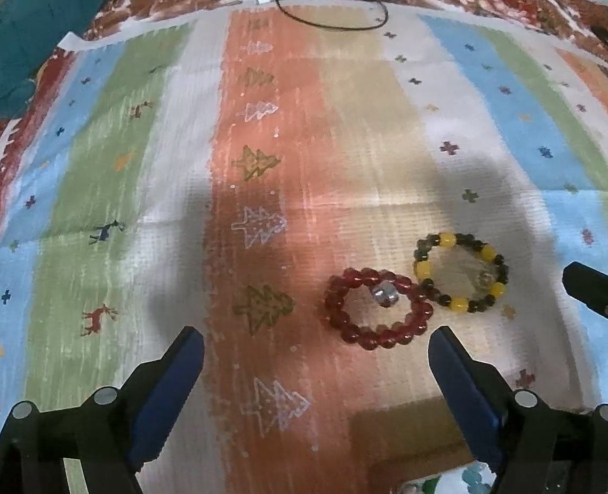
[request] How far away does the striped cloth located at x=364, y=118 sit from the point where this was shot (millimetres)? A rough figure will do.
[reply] 312
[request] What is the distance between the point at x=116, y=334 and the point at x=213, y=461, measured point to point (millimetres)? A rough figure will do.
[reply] 116
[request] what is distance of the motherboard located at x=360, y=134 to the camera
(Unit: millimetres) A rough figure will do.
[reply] No motherboard in view
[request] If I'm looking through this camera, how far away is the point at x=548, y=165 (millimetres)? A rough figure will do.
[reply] 291
